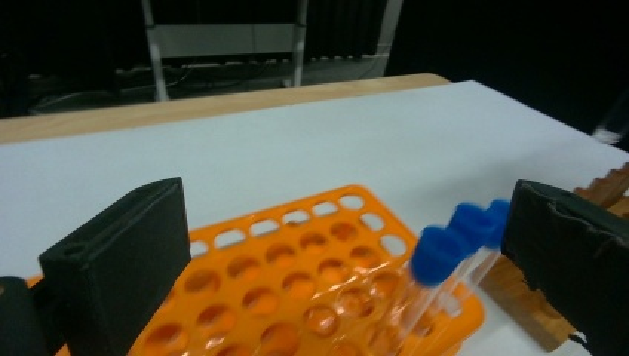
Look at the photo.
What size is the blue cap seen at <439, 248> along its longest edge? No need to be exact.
Approximately 21 millimetres
